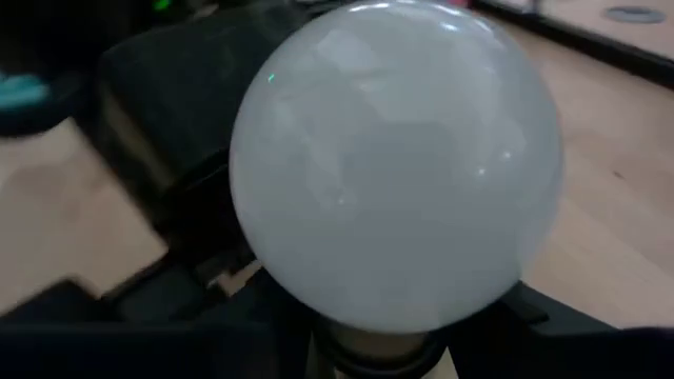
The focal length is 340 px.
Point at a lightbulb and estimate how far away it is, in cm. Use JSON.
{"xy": [396, 167], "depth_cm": 5.6}
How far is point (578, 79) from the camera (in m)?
0.372
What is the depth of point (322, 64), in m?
0.060
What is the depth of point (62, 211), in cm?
26.0
